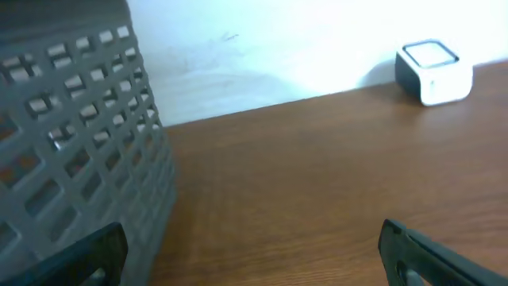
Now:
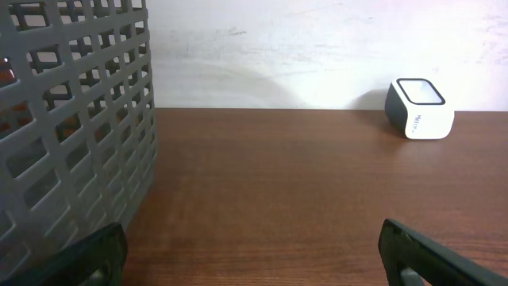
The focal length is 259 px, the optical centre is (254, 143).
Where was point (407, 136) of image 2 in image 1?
[424, 103]
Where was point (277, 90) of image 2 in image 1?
[281, 85]
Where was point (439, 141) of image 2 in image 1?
[460, 101]
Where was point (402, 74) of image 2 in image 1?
[407, 40]
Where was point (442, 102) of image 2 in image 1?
[455, 59]
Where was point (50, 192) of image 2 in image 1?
[71, 225]
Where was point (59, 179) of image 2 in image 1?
[78, 212]
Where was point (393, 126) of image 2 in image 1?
[409, 96]
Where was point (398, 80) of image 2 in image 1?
[404, 47]
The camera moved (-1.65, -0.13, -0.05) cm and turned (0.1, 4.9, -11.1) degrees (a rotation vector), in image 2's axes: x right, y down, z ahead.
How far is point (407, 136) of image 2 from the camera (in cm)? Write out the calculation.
Same point in image 1: (424, 103)
Lens distortion: small
With the camera's turn undone = (424, 103) rotated by (-0.1, -4.9, 11.1) degrees = (398, 135)
Shift in x = 398 - 407 = -9 px, too small to triangulate
Depth by eye ≈ 49.4 cm
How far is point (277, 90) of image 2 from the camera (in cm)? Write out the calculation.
Same point in image 1: (281, 85)
Lens distortion: small
With the camera's turn undone = (281, 85) rotated by (-0.1, -4.9, 11.1) degrees = (269, 90)
Shift in x = 269 - 277 = -8 px, too small to triangulate
Depth by eye ≈ 61.3 cm
